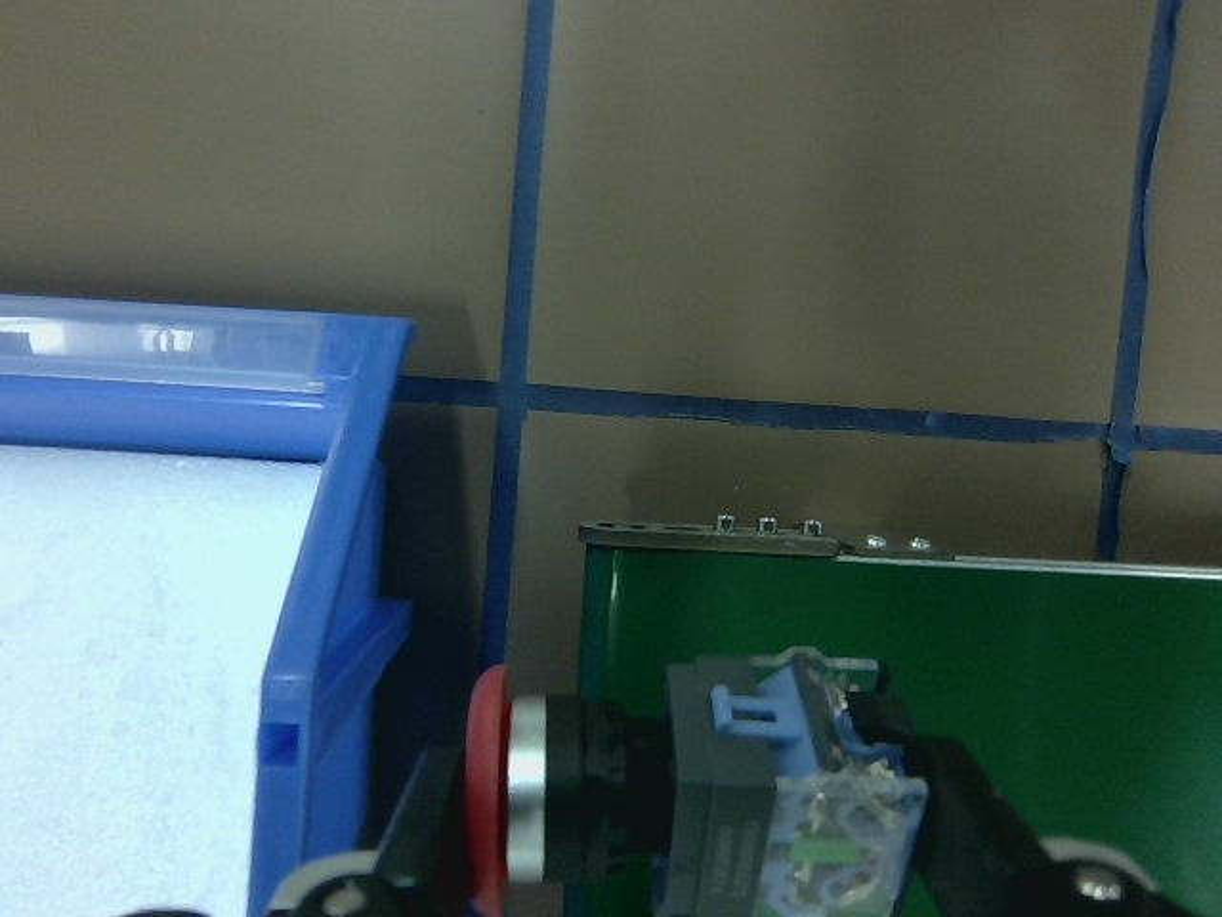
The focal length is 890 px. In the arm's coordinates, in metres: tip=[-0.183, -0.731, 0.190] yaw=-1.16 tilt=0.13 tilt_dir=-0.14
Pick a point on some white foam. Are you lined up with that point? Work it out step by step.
White foam: pixel (146, 564)
Where the gripper would land: (685, 779)
Error right in the image ≈ -0.167 m
Error up in the image ≈ 0.026 m
Image right, in the arm's axes = (cos(yaw), sin(yaw)) = (cos(-1.16), sin(-1.16)) = (0.399, -0.917)
Image up, in the arm's axes = (-sin(yaw), cos(yaw)) = (0.917, 0.399)
Move = error right × image right + error up × image up = -0.167 × (0.399, -0.917) + 0.026 × (0.917, 0.399) = (-0.043, 0.164) m
Target = tip + move = (-0.183, -0.731) + (-0.043, 0.164) = (-0.226, -0.567) m
Distance to move = √((-0.043)² + 0.164²) = 0.170 m
Lined up (within 0.02 m)? 0.170 ≥ 0.02, so no
